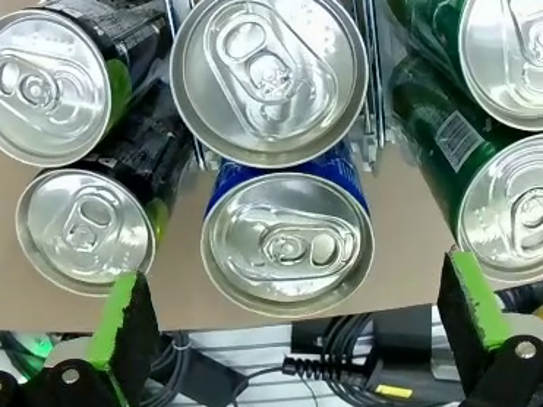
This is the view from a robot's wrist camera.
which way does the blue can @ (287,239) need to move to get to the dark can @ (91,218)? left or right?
left

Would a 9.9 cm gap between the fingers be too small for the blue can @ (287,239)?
no

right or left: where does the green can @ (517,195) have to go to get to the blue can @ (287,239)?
left

